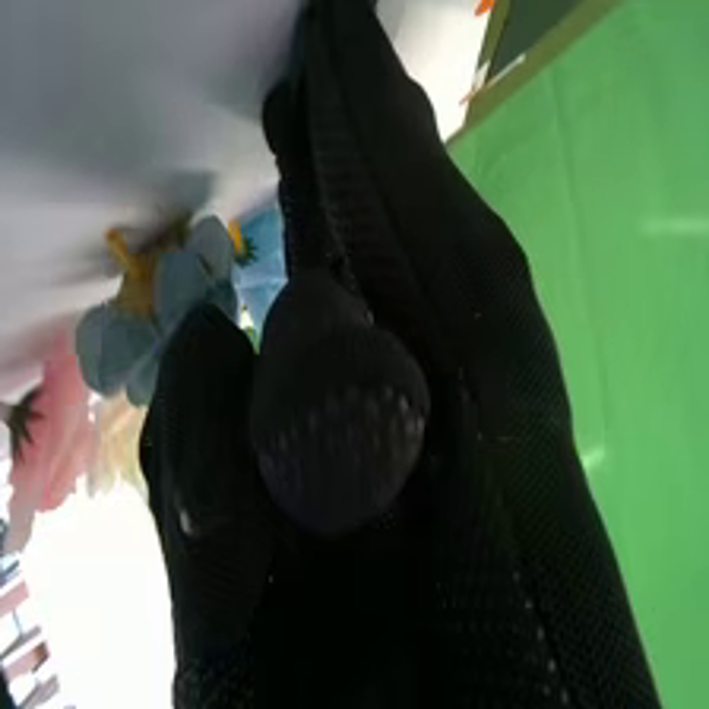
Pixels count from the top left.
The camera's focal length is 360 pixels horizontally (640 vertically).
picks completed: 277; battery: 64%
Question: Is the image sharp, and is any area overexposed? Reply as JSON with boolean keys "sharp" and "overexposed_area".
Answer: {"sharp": false, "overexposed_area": true}

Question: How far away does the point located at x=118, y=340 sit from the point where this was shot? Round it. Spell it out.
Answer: eleven centimetres

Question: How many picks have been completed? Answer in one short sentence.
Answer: 277 picks have been completed.

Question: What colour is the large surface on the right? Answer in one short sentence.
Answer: It is bright green.

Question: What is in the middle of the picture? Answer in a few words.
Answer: Black, textured gripper fingers

